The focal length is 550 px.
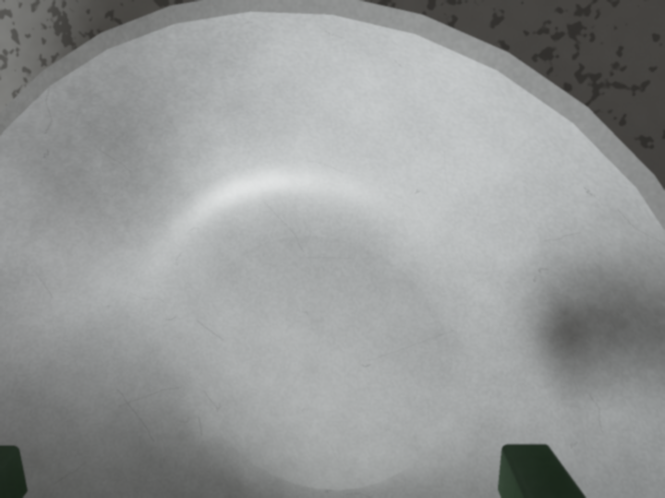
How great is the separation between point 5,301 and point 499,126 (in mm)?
117

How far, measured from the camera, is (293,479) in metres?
0.151

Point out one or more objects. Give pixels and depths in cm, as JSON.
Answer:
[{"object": "bowl", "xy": [321, 265], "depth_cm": 13.6}]

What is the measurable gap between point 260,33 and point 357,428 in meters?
0.099

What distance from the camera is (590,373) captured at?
11.3 centimetres

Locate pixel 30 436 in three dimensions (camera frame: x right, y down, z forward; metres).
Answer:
(-0.077, 0.048, 0.140)

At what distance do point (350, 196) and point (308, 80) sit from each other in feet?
0.106

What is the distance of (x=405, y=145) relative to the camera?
0.113 metres

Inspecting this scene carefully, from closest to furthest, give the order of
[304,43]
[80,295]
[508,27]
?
[304,43] → [508,27] → [80,295]

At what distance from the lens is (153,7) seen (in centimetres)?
13.6

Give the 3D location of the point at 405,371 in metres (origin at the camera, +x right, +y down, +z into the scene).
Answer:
(0.018, 0.030, 0.137)

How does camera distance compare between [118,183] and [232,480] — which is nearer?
[118,183]

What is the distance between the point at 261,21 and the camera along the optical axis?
0.093m

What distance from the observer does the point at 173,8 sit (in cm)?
9.4

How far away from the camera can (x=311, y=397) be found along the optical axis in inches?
5.68

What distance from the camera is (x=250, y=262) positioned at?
140 mm

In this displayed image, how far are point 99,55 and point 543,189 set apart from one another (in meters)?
0.084

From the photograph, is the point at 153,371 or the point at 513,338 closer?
the point at 513,338
